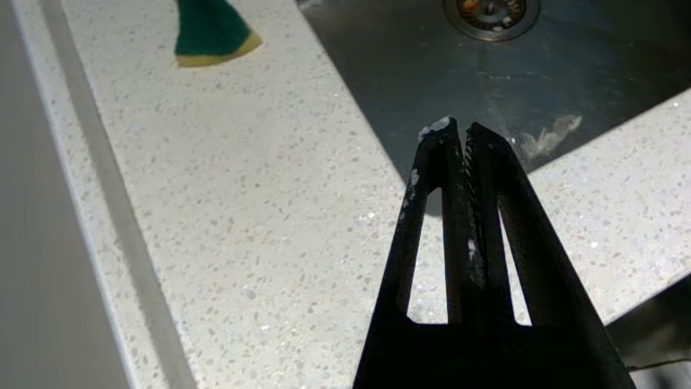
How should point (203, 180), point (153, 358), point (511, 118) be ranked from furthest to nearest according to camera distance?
point (511, 118) → point (203, 180) → point (153, 358)

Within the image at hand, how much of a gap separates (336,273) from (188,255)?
0.287ft

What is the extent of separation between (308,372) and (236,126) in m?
0.163

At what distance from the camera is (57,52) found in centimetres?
37.8

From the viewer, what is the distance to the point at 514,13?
26.20 inches

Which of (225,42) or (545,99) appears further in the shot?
(545,99)

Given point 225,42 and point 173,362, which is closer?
point 173,362

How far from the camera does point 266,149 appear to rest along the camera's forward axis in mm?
380

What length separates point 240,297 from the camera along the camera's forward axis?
1.129 ft

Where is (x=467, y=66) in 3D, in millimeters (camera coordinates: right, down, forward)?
(138, -145, 644)

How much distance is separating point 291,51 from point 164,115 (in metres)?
0.094

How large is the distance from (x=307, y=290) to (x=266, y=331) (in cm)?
3.1

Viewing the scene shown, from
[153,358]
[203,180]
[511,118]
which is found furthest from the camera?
[511,118]

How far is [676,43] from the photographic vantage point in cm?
62.4

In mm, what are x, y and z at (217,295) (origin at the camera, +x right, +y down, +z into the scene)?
(-72, 57, 345)

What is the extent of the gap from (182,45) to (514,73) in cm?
37.9

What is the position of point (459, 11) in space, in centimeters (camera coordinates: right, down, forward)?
(13.5, -21.9, 67.6)

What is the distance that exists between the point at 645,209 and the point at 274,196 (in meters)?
0.229

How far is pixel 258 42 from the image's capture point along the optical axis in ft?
1.347

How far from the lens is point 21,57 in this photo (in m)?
0.370

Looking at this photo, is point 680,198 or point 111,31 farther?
point 111,31

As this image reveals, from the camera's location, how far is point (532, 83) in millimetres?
625

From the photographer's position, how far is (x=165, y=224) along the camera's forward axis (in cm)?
36.4
